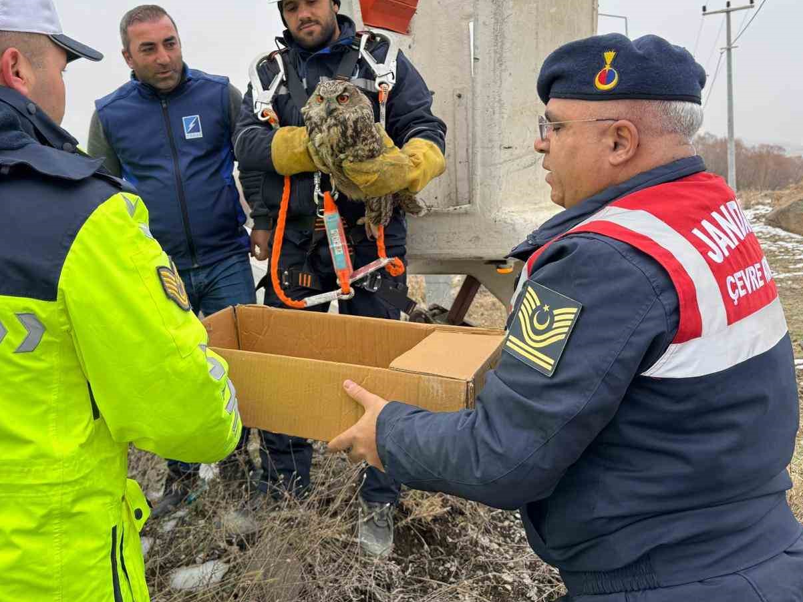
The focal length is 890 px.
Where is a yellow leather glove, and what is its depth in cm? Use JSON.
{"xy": [397, 167], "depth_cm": 228.2}
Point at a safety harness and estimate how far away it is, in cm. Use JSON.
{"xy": [330, 196], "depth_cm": 242.1}
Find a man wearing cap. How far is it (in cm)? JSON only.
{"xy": [290, 158], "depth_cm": 237.7}
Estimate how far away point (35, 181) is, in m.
1.352
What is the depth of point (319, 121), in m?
2.302
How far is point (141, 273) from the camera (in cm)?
133.7
